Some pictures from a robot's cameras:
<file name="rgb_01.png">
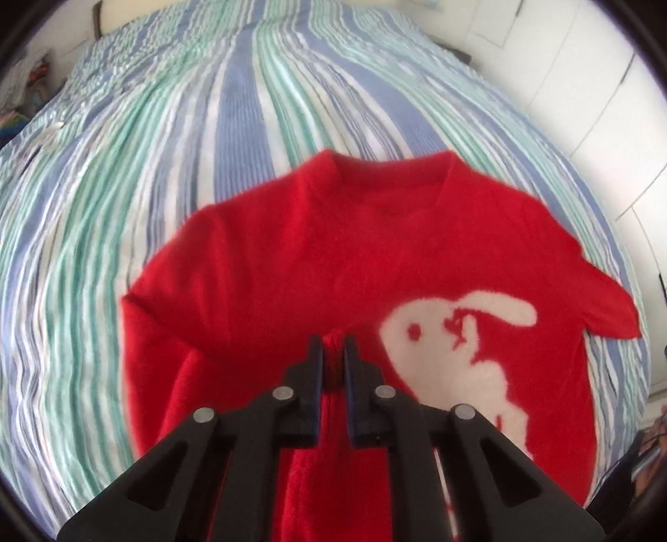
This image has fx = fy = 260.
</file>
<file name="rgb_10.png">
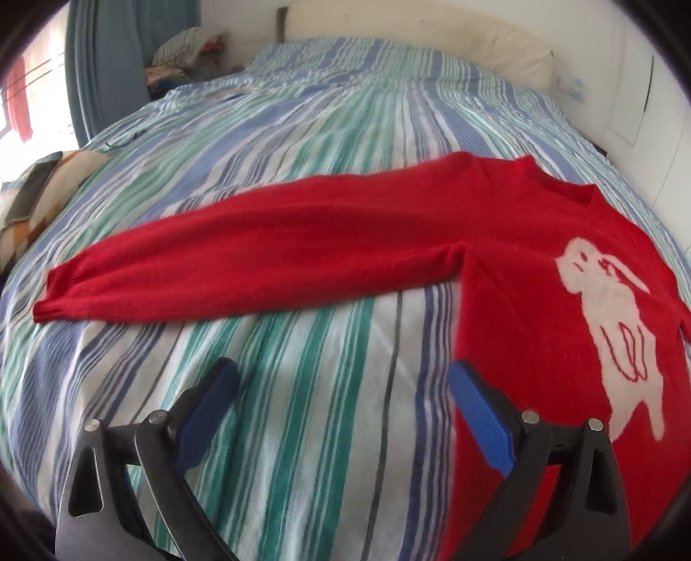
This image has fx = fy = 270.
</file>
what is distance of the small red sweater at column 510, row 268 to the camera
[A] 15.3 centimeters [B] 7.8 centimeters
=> A
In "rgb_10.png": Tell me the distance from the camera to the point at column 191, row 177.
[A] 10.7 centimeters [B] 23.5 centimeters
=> B
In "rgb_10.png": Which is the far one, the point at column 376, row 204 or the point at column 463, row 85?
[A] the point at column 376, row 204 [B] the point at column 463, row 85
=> B
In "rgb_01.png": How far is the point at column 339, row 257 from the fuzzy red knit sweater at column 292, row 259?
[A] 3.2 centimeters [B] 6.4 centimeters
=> A
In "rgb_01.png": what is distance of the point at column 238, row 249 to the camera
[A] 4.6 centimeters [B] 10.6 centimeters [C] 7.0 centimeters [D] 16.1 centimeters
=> D
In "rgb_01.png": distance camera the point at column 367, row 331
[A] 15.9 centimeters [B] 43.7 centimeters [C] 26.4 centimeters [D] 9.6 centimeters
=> A
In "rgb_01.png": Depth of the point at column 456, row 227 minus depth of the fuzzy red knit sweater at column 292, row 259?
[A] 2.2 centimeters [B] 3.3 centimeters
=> B
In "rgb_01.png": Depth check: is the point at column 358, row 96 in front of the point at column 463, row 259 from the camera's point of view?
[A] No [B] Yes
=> A
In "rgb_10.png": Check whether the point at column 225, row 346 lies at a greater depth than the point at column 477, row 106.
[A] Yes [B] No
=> B
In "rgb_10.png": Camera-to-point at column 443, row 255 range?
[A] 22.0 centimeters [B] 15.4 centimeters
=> B
